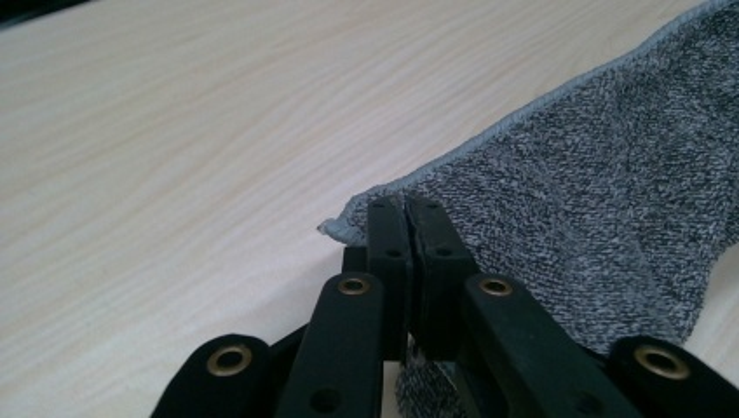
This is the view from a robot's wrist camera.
1. Work out how much farther the spot at pixel (548, 42) lies from the camera than the spot at pixel (595, 86) does. [cm] Use a full sentence.
How much farther the spot at pixel (548, 42) is than the spot at pixel (595, 86) from the camera: 15.1 cm.
2. How far apart, point to point, are the spot at pixel (698, 21) and the towel at (609, 190) in cm? Use a full sentence.
Measured in 3D, the distance from the spot at pixel (698, 21) to the towel at (609, 190) is 8.6 cm.
3. From this vantage point, how far off is the towel at (609, 190) in cm? Use a full sentence.
Measured from the camera, the towel at (609, 190) is 15.5 cm away.
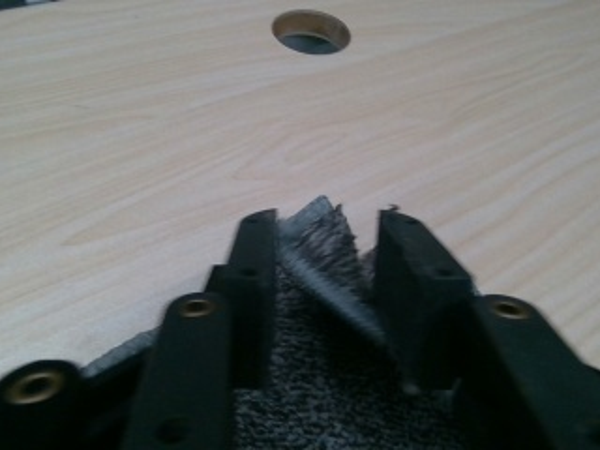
4. Work out how much farther the spot at pixel (465, 59) lies from the camera than the towel at (319, 240) does. [cm] Use a full sentence.
How much farther the spot at pixel (465, 59) is than the towel at (319, 240) from the camera: 9.9 cm.
5. How far apart, point to point, are the spot at pixel (143, 44) and the towel at (319, 240) in cm? Use a full sentence.
Measured in 3D, the distance from the spot at pixel (143, 44) to the towel at (319, 240) is 16.0 cm.
6. From this vantage point, how far off is the spot at pixel (344, 310) in cm? Use a full sentence.
Measured from the camera, the spot at pixel (344, 310) is 12.0 cm away.
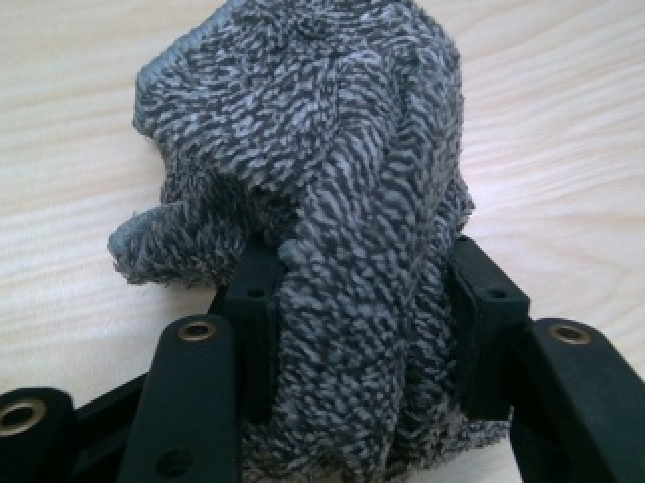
7. How far apart, point to point, are the crumpled grey-and-black knitted cloth at (317, 151) and the spot at pixel (448, 316) in cm? Use a full sentence.
Measured in 3D, the distance from the crumpled grey-and-black knitted cloth at (317, 151) to the spot at pixel (448, 316) is 4.0 cm.
8. From this vantage point, how far off is the crumpled grey-and-black knitted cloth at (317, 151) in cm? Use a full sentence.
Measured from the camera, the crumpled grey-and-black knitted cloth at (317, 151) is 7.8 cm away.
